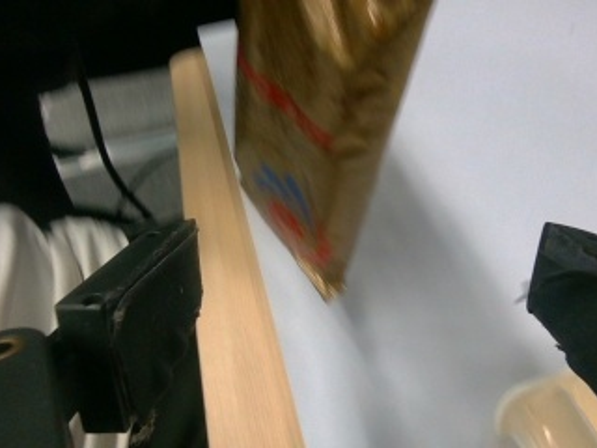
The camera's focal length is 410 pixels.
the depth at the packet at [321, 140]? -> The depth is 15.0 cm.
